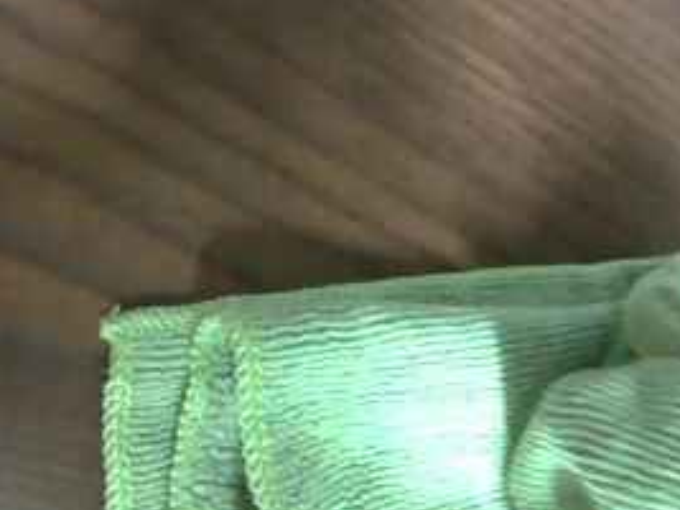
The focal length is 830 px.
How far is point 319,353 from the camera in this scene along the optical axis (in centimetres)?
15.5

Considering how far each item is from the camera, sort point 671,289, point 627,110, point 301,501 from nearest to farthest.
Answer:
point 301,501 → point 671,289 → point 627,110

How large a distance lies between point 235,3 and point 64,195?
0.174ft

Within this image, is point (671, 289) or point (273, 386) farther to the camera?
point (671, 289)

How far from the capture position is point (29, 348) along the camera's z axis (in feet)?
0.51

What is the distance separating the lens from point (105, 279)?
6.37 inches

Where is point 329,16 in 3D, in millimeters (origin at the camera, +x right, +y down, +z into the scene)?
(-3, -52, 183)

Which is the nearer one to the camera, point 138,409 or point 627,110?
point 138,409

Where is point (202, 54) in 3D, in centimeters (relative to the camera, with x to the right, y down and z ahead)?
(-2.8, -4.1, 16.8)

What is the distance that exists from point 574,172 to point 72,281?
5.23 inches

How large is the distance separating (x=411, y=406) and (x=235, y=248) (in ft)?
0.16

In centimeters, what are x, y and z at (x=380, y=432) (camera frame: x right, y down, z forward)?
(0.8, 3.4, 15.9)

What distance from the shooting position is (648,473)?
139 mm

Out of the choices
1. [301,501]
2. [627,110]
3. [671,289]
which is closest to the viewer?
[301,501]

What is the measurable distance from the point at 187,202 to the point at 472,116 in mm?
76

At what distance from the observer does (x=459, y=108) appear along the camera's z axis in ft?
0.66

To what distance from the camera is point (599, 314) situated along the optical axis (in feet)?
0.60

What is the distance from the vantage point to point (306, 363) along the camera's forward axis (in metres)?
0.15

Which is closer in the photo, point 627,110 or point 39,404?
point 39,404

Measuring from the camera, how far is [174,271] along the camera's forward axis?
0.17 m

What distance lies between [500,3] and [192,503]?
0.452 ft

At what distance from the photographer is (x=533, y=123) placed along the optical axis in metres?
0.21
